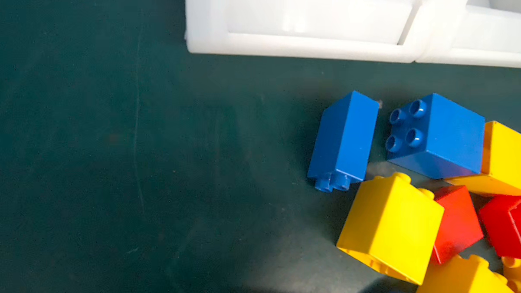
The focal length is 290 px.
For the narrow blue lego at (349, 118), the width is 28 millimetres.
In this image, the depth of the narrow blue lego at (349, 118) is roughly 136 millimetres.
The z-distance from the camera to the blue brick at (436, 139) is 152 millimetres.
